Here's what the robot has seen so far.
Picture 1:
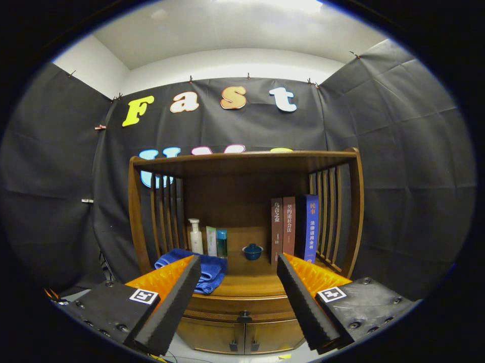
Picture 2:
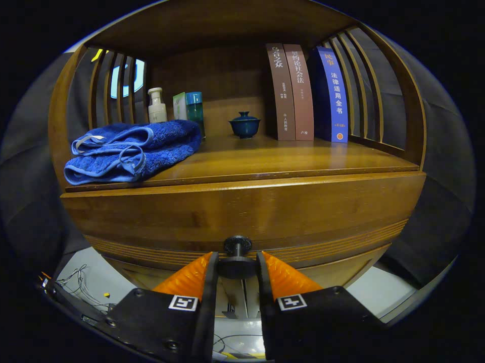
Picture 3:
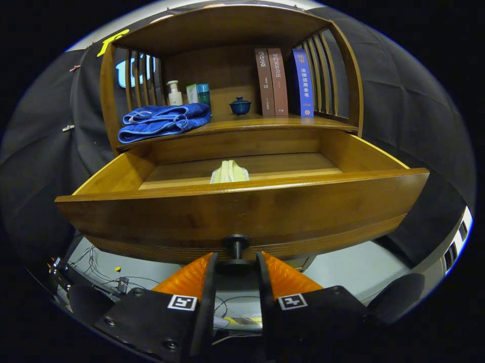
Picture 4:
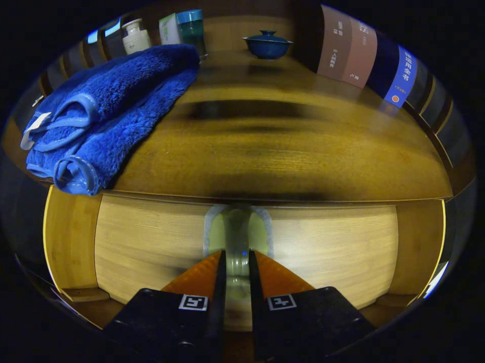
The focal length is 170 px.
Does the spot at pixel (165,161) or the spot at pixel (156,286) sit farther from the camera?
spot at pixel (156,286)
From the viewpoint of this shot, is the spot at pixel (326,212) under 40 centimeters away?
Yes
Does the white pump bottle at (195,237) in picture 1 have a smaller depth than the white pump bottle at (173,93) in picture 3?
No
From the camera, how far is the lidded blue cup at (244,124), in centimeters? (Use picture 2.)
32.9
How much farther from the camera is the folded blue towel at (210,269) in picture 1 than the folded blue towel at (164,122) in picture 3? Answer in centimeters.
9.2
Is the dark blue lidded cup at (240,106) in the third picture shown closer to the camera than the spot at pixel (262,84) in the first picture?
Yes
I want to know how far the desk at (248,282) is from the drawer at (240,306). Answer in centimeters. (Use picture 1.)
9.7
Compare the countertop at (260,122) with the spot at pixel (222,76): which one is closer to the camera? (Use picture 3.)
countertop at (260,122)
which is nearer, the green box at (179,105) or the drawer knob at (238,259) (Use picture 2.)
drawer knob
